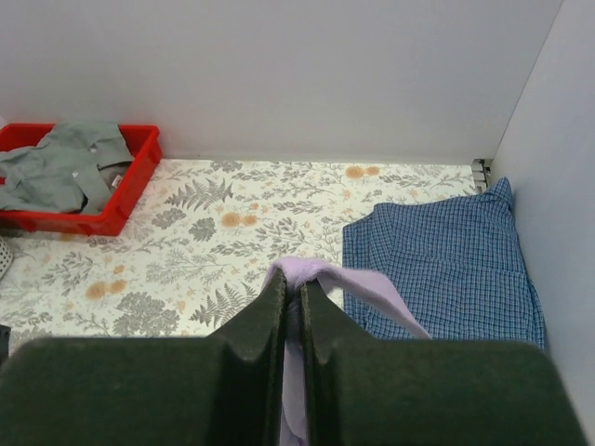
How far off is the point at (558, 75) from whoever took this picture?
The depth is 55.1 cm.
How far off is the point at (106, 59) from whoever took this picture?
The depth is 74.7 cm.
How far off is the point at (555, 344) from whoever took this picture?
The depth is 51.1 cm.
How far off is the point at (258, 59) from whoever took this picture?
The depth is 69.7 cm.
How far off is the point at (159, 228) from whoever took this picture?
The depth is 76.9 cm.
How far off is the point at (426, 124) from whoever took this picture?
The depth is 75.7 cm.
